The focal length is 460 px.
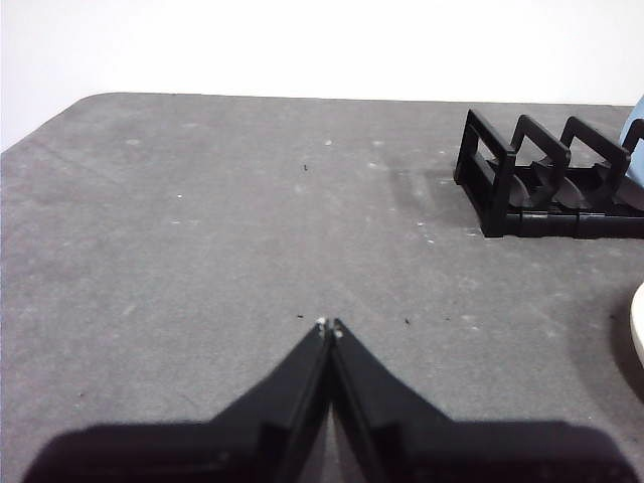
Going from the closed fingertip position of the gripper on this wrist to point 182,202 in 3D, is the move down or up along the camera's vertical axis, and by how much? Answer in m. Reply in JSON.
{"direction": "up", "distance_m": 0.064}

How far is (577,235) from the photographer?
408 mm

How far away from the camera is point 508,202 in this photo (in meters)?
0.396

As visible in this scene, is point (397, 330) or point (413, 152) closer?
point (397, 330)

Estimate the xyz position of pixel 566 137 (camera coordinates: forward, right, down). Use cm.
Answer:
(47.5, 24.4, -10.8)

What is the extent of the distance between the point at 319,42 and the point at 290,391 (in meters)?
0.711

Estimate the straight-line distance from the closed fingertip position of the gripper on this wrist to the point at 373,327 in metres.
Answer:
0.176

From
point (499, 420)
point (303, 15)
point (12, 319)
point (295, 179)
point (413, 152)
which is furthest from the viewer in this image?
point (303, 15)

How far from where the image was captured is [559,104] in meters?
0.767

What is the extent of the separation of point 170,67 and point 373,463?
76.3 cm

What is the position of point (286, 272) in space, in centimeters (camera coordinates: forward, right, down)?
(35.0, -3.3, 2.3)

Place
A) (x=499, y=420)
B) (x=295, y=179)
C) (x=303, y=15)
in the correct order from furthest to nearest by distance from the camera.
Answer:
(x=303, y=15) → (x=295, y=179) → (x=499, y=420)

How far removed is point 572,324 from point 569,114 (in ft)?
1.720

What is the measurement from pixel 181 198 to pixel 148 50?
1.281ft

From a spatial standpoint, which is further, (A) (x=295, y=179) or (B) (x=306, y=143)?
(B) (x=306, y=143)

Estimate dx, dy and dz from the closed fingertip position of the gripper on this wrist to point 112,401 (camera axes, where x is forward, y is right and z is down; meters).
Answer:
(0.116, -0.117, 0.060)

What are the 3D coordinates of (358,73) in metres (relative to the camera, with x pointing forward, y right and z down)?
(0.741, 0.047, -0.272)

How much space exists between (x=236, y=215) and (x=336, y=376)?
329mm

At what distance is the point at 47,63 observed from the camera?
0.705 m

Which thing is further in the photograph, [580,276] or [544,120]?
[544,120]

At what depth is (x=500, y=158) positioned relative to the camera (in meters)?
0.382

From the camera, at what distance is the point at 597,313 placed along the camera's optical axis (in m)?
0.325

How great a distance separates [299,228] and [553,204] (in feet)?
0.775

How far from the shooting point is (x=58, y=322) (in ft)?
0.970

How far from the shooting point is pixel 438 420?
0.254 feet

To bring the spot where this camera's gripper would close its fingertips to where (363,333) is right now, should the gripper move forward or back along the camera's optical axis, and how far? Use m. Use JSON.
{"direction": "forward", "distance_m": 0.166}

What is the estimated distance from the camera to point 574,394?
0.870ft
